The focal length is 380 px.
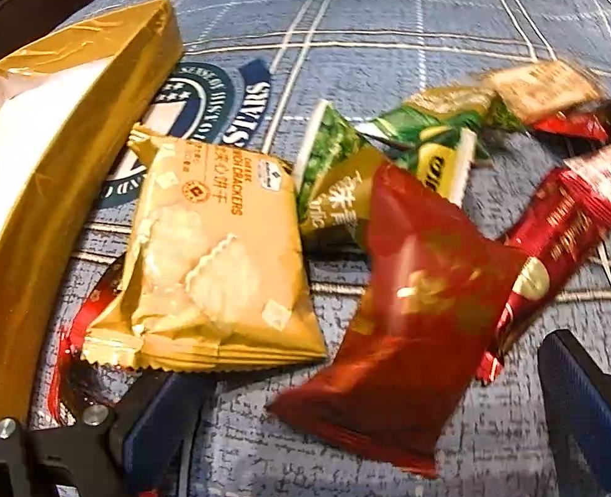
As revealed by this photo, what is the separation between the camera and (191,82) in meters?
0.208

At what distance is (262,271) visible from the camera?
0.104 metres

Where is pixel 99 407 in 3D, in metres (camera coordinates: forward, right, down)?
(0.074, -0.049, 0.036)

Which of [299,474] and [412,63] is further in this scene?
[412,63]

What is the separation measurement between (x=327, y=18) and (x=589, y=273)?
0.740 feet

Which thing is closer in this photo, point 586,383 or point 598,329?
point 586,383

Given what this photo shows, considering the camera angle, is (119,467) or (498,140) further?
(498,140)

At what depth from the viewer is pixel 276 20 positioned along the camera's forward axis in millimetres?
238

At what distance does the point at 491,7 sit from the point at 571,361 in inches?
10.49

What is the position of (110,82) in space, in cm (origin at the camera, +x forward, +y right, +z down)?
(16.4, -10.3, -8.0)

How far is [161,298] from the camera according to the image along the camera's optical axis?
0.095 m

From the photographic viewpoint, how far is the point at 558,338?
0.290 ft

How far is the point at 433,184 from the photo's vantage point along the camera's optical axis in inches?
4.01

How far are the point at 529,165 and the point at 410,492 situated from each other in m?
0.134

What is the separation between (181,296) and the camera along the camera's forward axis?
0.096 meters

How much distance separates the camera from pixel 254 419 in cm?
10.7

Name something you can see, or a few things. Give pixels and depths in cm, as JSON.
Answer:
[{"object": "tan cracker packet", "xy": [214, 266], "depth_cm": 10.1}, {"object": "red packet", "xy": [413, 315], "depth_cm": 8.3}]

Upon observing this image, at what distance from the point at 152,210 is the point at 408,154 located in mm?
78
